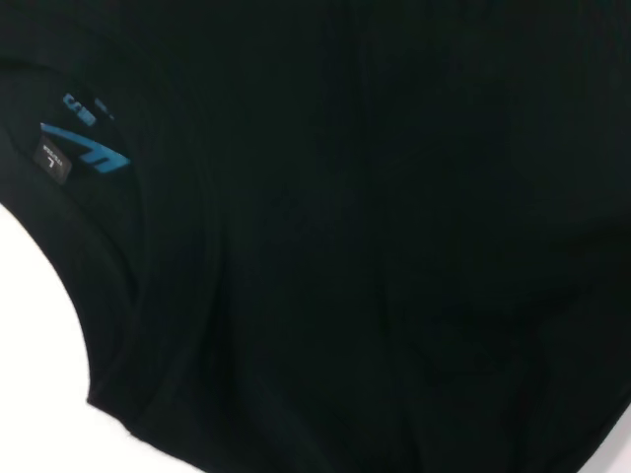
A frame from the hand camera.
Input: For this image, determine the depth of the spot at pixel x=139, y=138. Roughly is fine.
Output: 25cm
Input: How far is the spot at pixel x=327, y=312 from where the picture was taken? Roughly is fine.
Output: 23cm
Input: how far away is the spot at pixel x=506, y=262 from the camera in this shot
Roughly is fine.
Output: 21cm
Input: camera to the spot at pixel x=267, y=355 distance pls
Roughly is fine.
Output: 23cm
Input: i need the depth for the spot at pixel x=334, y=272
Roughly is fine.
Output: 23cm
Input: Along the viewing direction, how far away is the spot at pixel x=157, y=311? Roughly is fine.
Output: 24cm
